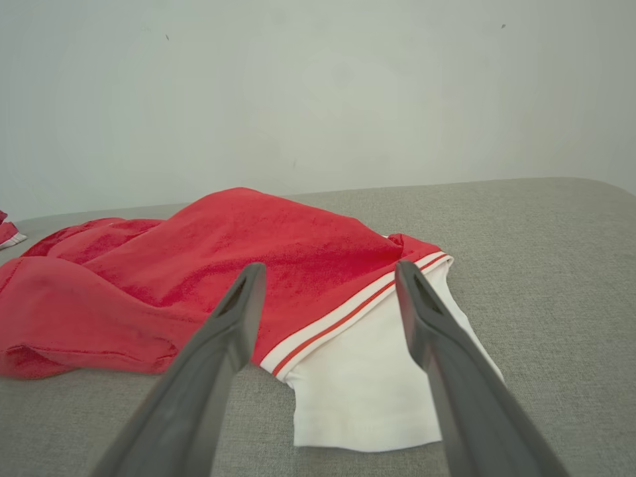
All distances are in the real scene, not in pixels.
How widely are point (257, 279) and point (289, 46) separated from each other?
23.48 inches

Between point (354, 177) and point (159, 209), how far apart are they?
0.360 metres

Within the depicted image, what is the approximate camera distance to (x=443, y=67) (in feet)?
1.847

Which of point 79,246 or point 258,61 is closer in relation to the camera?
point 79,246

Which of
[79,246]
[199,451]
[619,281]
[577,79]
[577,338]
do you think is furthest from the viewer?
[577,79]

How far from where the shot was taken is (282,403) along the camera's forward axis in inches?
7.65

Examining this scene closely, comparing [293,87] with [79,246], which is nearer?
[79,246]

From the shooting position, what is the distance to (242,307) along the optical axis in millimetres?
90

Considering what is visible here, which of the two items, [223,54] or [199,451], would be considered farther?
[223,54]

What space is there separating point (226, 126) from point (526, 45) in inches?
21.67

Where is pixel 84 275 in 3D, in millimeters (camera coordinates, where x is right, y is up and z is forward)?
(-176, -29, 253)

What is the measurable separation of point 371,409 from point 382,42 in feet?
1.911

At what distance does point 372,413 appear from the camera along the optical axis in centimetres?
17.8

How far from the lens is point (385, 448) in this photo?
6.45 inches

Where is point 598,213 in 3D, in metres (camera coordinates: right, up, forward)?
(0.314, 0.029, 0.337)

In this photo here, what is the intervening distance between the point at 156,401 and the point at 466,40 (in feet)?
2.170

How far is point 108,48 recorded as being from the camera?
63.5cm

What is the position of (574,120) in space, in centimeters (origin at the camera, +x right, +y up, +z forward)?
(46.5, 21.5, 56.1)

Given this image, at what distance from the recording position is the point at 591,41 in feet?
1.669

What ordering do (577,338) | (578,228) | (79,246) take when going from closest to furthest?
(577,338)
(578,228)
(79,246)

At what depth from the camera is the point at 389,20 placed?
54.8cm

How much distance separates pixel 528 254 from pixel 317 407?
9.05 inches

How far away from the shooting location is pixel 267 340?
0.213 meters
